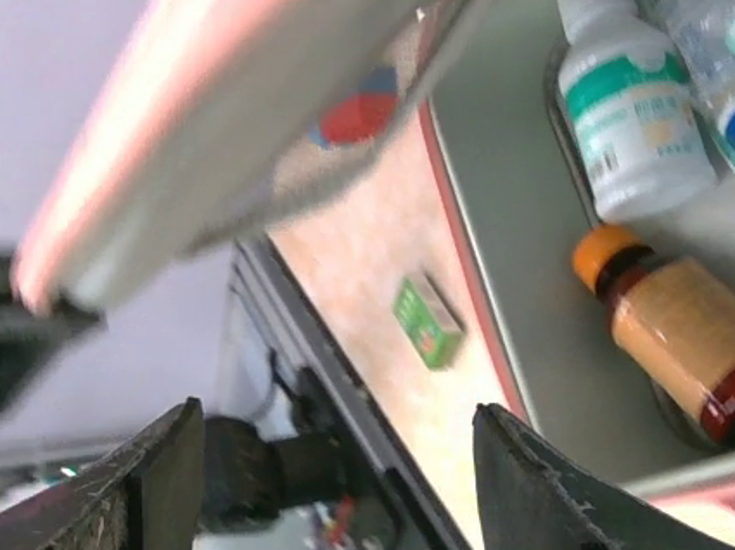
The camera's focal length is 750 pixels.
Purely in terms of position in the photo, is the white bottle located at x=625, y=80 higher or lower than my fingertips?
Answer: In the photo, the white bottle located at x=625, y=80 appears higher than the fingertips.
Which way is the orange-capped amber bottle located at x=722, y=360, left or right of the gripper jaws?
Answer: From what I can see, right.
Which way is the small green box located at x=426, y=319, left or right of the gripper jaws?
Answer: From what I can see, right.
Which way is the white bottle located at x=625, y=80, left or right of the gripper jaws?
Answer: From what I can see, right.
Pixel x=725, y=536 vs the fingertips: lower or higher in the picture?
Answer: Pixel x=725, y=536 is lower in the picture.
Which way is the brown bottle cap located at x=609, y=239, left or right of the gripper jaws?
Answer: From what I can see, right.
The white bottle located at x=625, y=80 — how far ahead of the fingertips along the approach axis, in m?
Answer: 0.179 metres more.
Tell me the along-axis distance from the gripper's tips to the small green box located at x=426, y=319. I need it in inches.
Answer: Looks like 9.0 inches.
